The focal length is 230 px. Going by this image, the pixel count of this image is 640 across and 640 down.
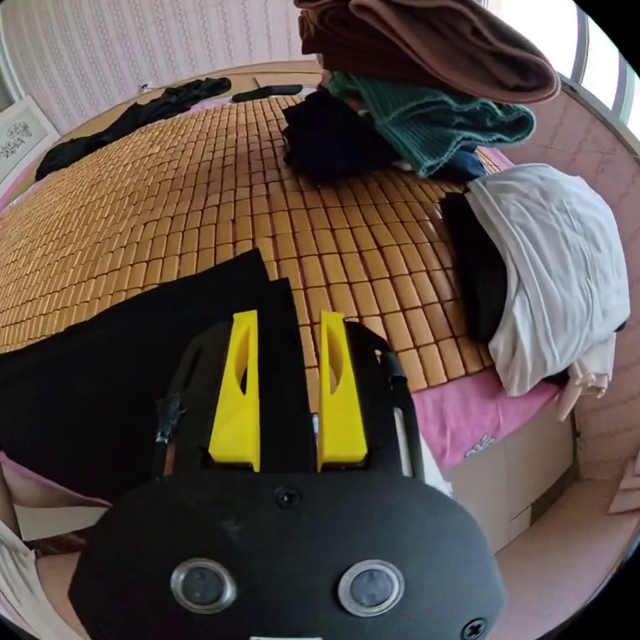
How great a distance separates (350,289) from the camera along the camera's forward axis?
25.0 cm

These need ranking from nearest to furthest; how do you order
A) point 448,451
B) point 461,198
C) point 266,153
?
1. point 448,451
2. point 461,198
3. point 266,153

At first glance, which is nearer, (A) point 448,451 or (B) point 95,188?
(A) point 448,451

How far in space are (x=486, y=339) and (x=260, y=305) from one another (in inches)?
9.28

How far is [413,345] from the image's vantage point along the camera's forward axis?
0.227 meters

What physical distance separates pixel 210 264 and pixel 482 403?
0.339 m

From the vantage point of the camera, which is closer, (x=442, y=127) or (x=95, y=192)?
(x=442, y=127)

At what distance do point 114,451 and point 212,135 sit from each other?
0.620m

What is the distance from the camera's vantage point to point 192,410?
6.6 cm

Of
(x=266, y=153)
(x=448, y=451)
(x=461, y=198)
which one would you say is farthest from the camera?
(x=266, y=153)

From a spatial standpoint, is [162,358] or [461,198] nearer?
[162,358]

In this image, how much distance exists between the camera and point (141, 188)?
1.046 ft

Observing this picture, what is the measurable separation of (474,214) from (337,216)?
0.185 metres

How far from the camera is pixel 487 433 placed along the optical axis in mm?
211

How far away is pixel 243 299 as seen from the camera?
0.234 metres

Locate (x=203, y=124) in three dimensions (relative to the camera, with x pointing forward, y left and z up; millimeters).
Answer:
(442, 293, 522)

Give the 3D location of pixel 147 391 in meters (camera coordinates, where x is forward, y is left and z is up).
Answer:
(0.186, 0.168, -0.073)

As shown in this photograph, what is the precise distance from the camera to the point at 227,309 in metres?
0.228

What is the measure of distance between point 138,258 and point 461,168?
0.534 meters

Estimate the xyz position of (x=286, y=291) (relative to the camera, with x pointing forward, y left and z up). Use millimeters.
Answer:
(241, 34, 29)

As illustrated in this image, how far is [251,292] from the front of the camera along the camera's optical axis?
0.238 m

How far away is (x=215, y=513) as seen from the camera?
39 mm

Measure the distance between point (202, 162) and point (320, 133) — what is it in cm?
23.7
